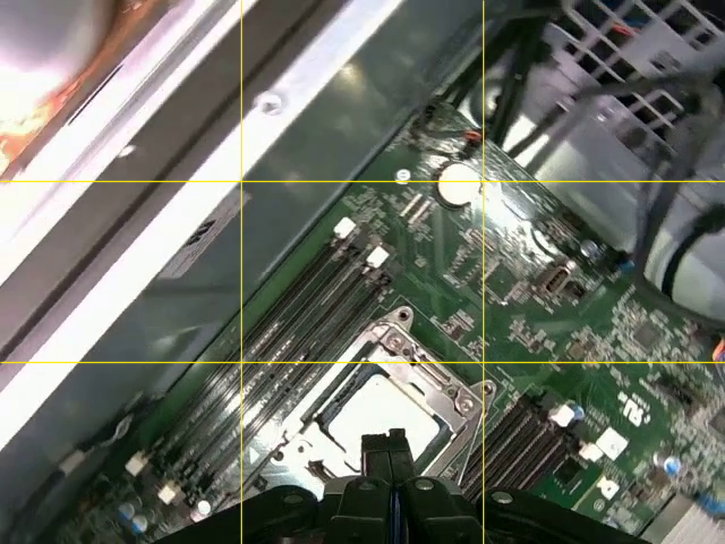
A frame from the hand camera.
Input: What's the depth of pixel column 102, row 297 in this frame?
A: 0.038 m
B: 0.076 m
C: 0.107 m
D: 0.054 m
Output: B
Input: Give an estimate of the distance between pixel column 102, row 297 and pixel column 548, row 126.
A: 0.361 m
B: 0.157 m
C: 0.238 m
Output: C
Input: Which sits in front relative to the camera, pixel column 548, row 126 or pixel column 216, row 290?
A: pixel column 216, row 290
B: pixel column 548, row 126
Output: A
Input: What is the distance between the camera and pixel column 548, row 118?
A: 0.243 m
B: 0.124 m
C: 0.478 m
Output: A
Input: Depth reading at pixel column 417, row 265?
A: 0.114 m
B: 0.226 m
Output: B
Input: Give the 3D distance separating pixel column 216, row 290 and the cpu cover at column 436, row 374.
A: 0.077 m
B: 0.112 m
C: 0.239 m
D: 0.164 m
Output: B
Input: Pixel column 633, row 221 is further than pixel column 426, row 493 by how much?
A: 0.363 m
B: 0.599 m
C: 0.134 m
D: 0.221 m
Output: C
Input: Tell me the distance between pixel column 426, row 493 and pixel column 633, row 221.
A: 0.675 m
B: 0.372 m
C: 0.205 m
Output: C
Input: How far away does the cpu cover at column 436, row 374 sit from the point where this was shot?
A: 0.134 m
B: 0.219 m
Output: B
